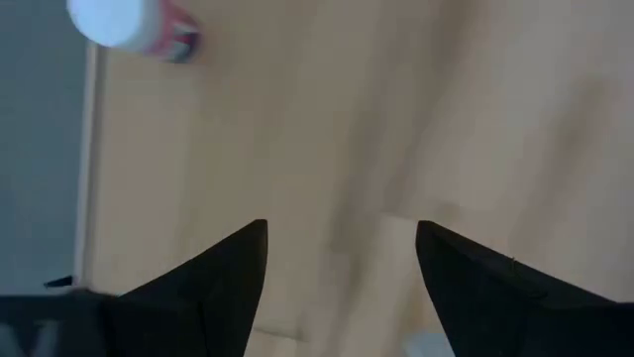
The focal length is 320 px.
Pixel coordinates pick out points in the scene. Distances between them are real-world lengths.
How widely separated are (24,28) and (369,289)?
1390 millimetres

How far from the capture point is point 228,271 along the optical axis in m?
0.070

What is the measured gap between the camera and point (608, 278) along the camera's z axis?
0.321 meters

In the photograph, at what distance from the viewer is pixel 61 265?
125.8 centimetres

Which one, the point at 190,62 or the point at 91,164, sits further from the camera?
the point at 91,164

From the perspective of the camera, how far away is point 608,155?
29.1 centimetres

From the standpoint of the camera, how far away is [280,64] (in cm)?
23.7

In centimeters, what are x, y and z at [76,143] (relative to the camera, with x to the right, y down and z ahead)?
(-86.9, -13.7, 113.8)

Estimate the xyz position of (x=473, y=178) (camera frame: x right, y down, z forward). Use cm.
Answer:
(14.4, -0.2, 30.0)

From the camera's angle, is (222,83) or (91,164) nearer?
(222,83)

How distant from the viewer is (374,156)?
0.296 meters

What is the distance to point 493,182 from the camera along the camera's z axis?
0.986ft

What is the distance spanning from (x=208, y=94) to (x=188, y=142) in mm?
41

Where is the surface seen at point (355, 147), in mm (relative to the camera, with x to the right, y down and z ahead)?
(33, -31, 295)

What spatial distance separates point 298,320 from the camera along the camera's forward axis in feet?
0.950

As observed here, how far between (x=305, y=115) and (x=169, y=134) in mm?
109

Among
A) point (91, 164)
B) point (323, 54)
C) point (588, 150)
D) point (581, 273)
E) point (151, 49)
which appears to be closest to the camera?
point (151, 49)

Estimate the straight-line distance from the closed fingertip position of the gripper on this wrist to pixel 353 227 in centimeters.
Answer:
20.7

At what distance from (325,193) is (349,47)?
0.113 metres

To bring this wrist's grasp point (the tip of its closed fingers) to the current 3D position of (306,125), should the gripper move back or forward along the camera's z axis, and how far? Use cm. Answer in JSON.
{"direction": "forward", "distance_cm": 13.8}

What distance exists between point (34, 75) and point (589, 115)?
148.6 cm

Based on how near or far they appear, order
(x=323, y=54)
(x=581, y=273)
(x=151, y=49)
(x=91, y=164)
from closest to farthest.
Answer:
1. (x=151, y=49)
2. (x=323, y=54)
3. (x=91, y=164)
4. (x=581, y=273)

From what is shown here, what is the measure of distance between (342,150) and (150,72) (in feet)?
0.517

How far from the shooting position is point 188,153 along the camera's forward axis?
256 millimetres

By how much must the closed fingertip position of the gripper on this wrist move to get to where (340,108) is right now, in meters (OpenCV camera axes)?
(0.006, -0.074, 0.134)

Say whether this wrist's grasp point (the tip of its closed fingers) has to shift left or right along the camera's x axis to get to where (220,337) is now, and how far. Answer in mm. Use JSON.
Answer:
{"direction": "left", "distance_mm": 31}

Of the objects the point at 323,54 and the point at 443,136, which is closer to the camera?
the point at 323,54
